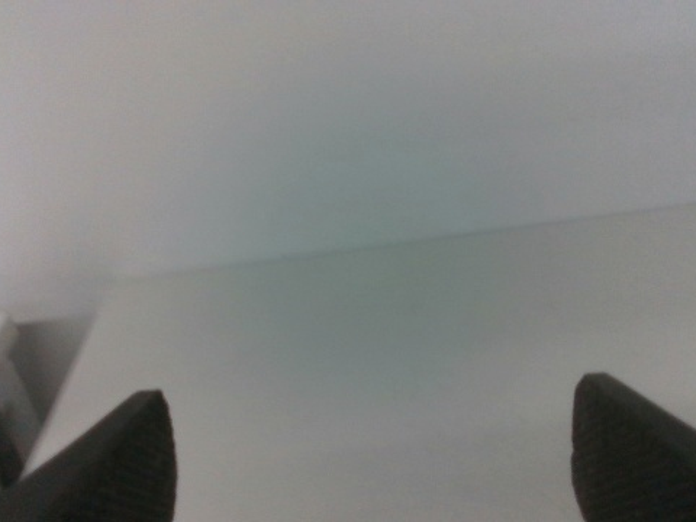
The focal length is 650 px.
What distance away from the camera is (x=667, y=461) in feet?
0.284

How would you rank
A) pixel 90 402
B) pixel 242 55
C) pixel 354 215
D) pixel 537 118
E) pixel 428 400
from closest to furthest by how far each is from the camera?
pixel 428 400, pixel 90 402, pixel 242 55, pixel 537 118, pixel 354 215

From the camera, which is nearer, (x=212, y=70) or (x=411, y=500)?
(x=411, y=500)

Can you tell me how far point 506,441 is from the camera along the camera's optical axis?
1.382 feet

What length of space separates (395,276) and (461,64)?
0.669 feet

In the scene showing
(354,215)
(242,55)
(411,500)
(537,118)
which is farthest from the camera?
(354,215)

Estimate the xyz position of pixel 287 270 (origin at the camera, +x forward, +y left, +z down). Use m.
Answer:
(0.666, 0.061, 0.010)

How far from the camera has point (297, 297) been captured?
614 mm

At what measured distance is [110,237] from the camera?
2.173 feet

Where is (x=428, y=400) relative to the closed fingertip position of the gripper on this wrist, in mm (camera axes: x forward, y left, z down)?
(347, -50, 71)

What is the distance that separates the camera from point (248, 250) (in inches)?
26.64

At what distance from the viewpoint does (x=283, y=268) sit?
2.200ft

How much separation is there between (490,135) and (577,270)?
0.498ft

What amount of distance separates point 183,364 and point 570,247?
377 mm

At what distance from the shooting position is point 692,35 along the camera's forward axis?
587mm

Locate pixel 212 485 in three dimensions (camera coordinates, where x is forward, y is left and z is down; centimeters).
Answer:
(42.1, 8.6, 14.3)

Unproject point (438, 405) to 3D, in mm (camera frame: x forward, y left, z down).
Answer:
(459, -64, 102)

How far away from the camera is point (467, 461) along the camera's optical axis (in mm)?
411

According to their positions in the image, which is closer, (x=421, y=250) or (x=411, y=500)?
(x=411, y=500)

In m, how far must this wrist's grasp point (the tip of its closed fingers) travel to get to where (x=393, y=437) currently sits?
0.332

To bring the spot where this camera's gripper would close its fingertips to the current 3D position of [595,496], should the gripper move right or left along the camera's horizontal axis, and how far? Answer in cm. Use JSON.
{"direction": "right", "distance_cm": 3.4}

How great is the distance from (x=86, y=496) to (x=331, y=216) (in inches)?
23.03

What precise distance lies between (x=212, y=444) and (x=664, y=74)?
1.674 feet

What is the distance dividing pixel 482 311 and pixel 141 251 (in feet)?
1.140

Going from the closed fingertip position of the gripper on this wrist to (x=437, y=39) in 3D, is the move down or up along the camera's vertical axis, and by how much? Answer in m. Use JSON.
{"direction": "up", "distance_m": 0.225}

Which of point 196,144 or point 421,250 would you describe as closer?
point 196,144

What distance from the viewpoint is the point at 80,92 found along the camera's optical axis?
1.943 ft
